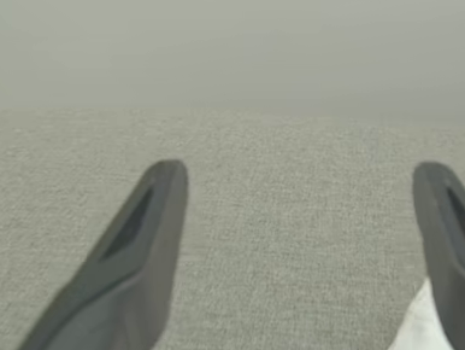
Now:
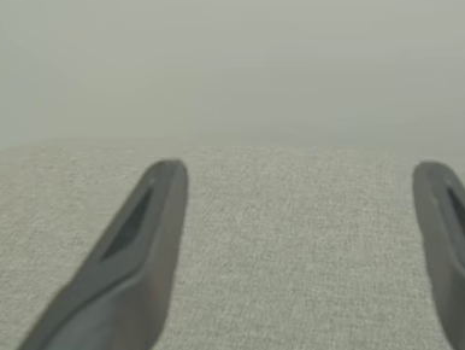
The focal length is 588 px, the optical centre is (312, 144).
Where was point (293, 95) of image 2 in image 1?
[263, 61]
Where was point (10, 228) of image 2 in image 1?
out of view
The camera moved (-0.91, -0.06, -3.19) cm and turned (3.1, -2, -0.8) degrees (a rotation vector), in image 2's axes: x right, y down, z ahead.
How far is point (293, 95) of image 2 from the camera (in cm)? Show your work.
Match in image 1: (263, 61)
Lens distortion: small
With the camera's turn undone = (263, 61) rotated by (-3.1, 2, 0.8) degrees = (285, 93)
Parallax in x = 285 - 293 = -8 px, too small to triangulate
Estimated depth ≈ 74.8 cm
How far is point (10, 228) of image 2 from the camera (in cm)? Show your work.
Match in image 1: out of view, so can't triangulate
Estimated depth ≈ 35.9 cm
